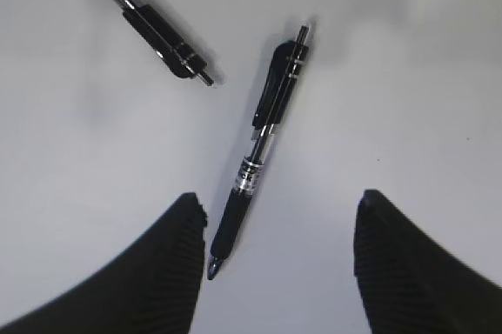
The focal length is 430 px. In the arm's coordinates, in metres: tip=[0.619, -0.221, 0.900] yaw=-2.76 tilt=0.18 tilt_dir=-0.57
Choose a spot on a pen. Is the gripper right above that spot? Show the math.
Pen: at (289, 56)
Spot straight below the gripper: (293, 105)
Gap right in the picture ≈ -0.002 m
Gap up in the picture ≈ 0.027 m
Picture right, in the arm's axes = (cos(yaw), sin(yaw)) = (cos(-2.76), sin(-2.76)) = (-0.928, -0.372)
Picture up, in the arm's axes = (-sin(yaw), cos(yaw)) = (0.372, -0.928)
Move = gap right × picture right + gap up × picture up = -0.002 × (-0.928, -0.372) + 0.027 × (0.372, -0.928) = (0.012, -0.024) m
New position = tip + move = (0.619, -0.221) + (0.012, -0.024) = (0.631, -0.245) m
Distance to move = √(0.012² + (-0.024)²) = 0.027 m
Lined up (within 0.02 m)? 0.027 ≥ 0.02, so no
